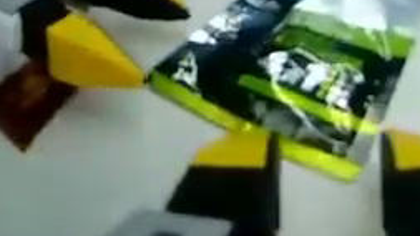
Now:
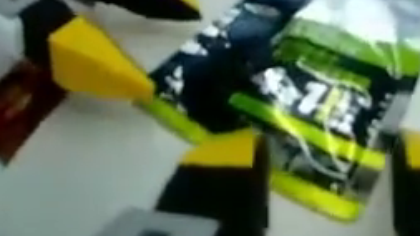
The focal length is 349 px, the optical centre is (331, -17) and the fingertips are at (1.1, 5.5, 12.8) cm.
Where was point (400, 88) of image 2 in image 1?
[391, 69]
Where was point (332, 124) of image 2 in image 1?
[331, 99]
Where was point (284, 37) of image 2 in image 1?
[285, 26]
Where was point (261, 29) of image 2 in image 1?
[263, 19]
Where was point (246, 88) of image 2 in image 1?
[253, 71]
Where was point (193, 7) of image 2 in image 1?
[182, 7]
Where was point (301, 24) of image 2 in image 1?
[300, 14]
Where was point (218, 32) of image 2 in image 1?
[224, 23]
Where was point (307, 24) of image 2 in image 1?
[306, 14]
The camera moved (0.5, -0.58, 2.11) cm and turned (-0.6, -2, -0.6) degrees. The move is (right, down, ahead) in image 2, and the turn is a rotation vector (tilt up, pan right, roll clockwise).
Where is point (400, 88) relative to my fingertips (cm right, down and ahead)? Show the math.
Same point in image 1: (391, 69)
Lens distortion: too large to triangulate
Depth by eye ≈ 15.6 cm
Right of the camera ≈ 3.3 cm
Down from the camera ≈ 4.9 cm
Offset = (right, down, depth) - fingertips = (3.3, 4.9, 15.6) - (1.1, 5.5, 12.8) = (2.2, -0.6, 2.8) cm
If I closed now, would that point be between the fingertips? no
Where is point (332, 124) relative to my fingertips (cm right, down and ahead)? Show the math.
Same point in image 1: (331, 99)
Lens distortion: too large to triangulate
Depth by eye ≈ 13.8 cm
Right of the camera ≈ 0.0 cm
Down from the camera ≈ 5.9 cm
Offset = (right, down, depth) - fingertips = (0.0, 5.9, 13.8) - (1.1, 5.5, 12.8) = (-1.1, 0.4, 1.0) cm
If I closed now, would that point be between the fingertips? maybe
